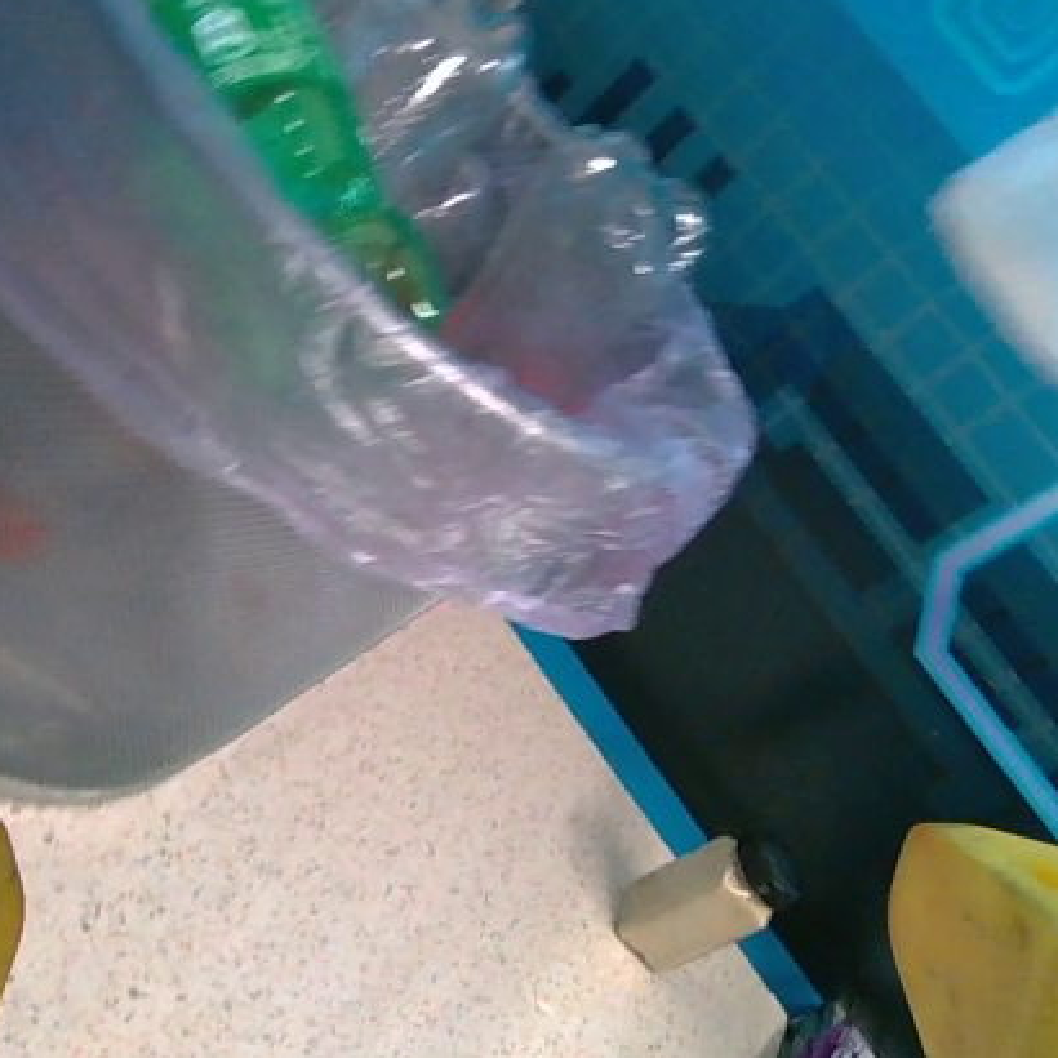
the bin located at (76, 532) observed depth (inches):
11
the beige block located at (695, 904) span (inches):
4
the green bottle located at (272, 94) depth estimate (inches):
10
